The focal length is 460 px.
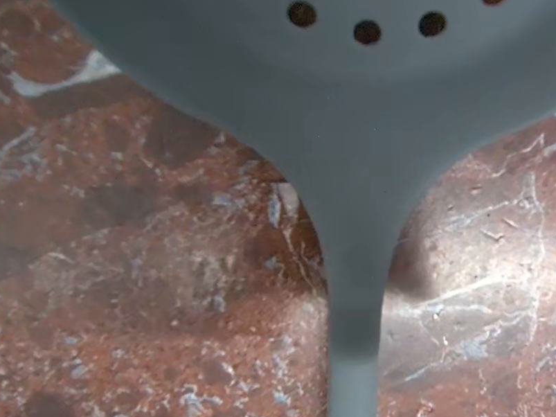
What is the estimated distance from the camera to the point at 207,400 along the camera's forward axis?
133 mm

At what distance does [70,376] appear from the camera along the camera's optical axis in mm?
133

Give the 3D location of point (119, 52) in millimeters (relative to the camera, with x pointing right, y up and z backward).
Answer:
(-24, 23, -82)

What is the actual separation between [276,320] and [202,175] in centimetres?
3.9

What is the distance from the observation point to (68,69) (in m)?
0.11

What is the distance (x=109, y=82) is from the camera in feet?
0.35

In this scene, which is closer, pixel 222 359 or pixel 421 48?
pixel 421 48

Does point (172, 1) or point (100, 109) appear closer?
point (172, 1)

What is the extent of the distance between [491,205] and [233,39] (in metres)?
0.07

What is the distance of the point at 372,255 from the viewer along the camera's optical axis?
102 mm

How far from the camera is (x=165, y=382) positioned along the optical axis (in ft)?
0.43

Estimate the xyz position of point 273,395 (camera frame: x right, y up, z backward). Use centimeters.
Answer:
(0.0, -4.8, -13.1)

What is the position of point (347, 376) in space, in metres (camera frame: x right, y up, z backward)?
(0.017, -0.038, -0.112)

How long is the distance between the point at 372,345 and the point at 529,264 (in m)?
0.05

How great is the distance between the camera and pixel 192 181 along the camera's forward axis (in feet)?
0.36

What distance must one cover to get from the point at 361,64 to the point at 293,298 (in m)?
0.06

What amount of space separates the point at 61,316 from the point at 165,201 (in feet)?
0.12

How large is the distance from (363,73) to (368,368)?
65 mm

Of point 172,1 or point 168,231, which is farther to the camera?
point 168,231

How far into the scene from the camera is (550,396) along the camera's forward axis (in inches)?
4.91

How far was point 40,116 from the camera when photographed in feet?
0.36
